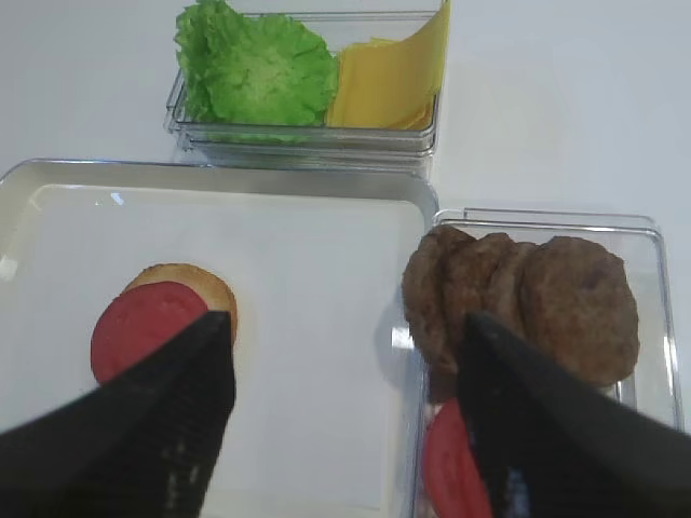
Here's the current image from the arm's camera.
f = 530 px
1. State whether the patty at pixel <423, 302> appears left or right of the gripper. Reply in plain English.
Should be right.
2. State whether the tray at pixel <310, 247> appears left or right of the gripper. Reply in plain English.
Should be left.
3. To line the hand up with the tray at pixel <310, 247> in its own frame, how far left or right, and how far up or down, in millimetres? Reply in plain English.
To center the tray at pixel <310, 247> on the tool axis, the gripper moves 27 mm to the left and 82 mm down.
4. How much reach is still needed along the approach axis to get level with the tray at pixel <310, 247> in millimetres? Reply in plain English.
265 mm more.
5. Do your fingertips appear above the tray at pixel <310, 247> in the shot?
No.
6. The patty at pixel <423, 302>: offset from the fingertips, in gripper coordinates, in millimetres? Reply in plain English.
Shift 43 mm to the right, 71 mm down and 156 mm forward.
